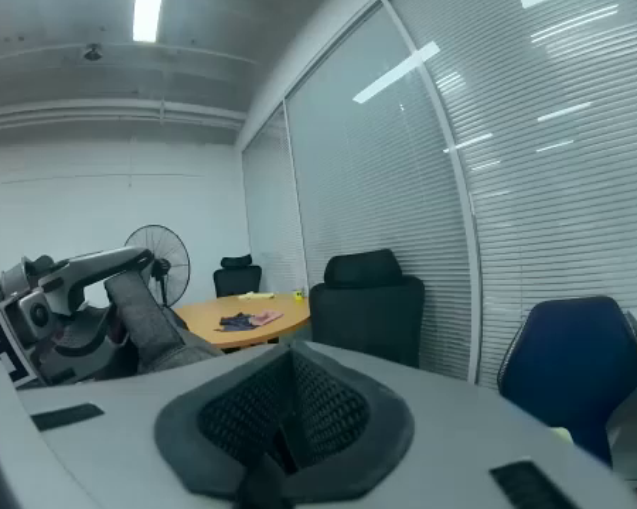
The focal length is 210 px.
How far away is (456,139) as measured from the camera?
28.42 inches

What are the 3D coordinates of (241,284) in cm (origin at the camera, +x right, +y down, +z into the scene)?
(-76.0, 31.1, 203.8)

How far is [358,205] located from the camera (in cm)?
116.2

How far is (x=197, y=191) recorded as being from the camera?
7.161 feet

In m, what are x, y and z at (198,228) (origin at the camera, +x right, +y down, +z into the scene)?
(-1.333, -0.279, 2.159)

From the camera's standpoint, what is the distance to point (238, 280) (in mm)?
2053

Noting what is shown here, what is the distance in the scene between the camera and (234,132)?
2470 mm

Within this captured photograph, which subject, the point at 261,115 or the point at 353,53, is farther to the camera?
the point at 261,115

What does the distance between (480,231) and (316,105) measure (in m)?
1.28

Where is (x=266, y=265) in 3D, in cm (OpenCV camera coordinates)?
(-50.4, 10.8, 205.8)

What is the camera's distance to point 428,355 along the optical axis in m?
0.94

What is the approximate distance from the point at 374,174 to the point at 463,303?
0.73 m

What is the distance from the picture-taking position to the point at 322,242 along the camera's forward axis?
1423mm

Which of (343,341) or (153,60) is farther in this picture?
(153,60)

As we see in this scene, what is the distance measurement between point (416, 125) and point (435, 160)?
19.3cm

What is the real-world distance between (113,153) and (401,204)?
2.93 m

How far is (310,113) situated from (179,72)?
190.7cm

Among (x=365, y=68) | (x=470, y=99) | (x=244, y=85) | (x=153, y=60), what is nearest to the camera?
(x=470, y=99)

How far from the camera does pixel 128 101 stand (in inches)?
52.21

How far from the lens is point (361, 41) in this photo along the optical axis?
923 millimetres

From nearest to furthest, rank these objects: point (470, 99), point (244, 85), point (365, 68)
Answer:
point (470, 99), point (365, 68), point (244, 85)

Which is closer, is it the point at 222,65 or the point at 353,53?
the point at 353,53

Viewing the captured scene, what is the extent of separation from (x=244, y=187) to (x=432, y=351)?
7.827ft
